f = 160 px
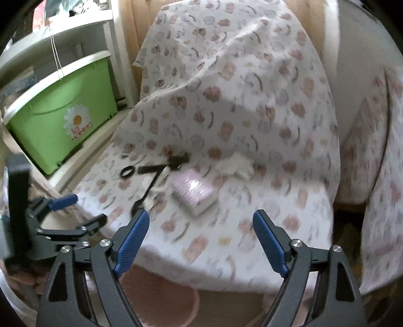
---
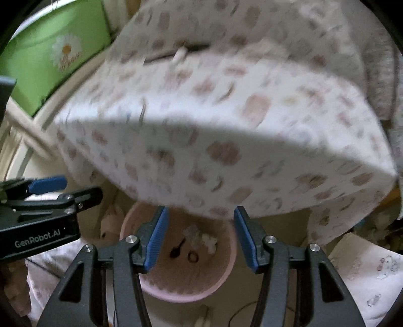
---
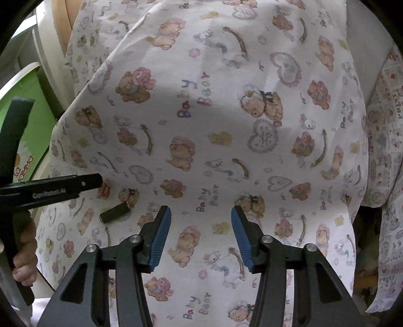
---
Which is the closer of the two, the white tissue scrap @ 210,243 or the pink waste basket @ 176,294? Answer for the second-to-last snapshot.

I'd say the pink waste basket.

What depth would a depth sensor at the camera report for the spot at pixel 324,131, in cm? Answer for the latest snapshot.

The camera is 11.1 centimeters from the spot at pixel 324,131.

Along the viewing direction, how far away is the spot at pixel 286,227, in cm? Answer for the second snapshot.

Looks like 43.9 centimeters.

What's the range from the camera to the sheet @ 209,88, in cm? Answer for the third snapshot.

About 10.0 centimeters from the camera.

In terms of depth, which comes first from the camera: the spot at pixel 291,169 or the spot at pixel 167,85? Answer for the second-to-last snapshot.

That's the spot at pixel 291,169.

